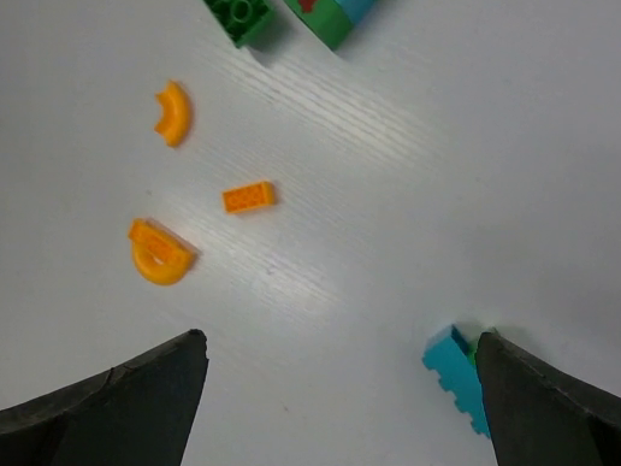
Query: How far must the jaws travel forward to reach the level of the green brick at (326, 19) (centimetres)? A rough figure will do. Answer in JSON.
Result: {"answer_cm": 20}
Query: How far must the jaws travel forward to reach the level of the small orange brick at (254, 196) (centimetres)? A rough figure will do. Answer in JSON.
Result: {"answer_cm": 16}
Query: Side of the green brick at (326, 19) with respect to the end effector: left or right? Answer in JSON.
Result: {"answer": "left"}
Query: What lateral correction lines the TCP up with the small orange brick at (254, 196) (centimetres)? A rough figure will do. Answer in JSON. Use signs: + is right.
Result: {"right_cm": -6}
